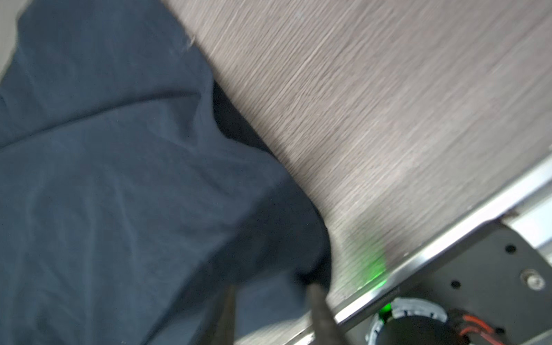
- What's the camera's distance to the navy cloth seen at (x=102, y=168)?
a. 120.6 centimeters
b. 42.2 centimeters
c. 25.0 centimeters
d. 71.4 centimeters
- c.
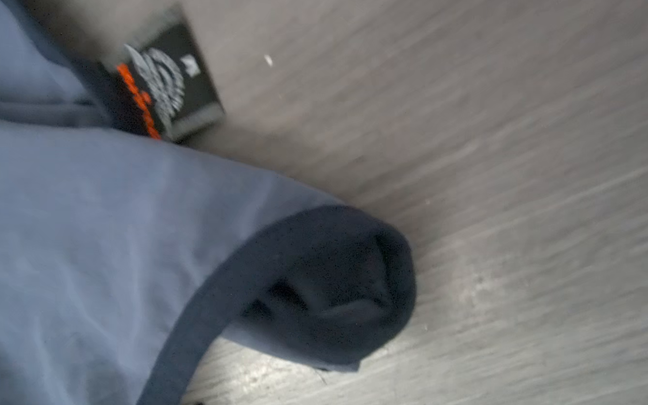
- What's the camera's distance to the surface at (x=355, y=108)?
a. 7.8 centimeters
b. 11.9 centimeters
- b.
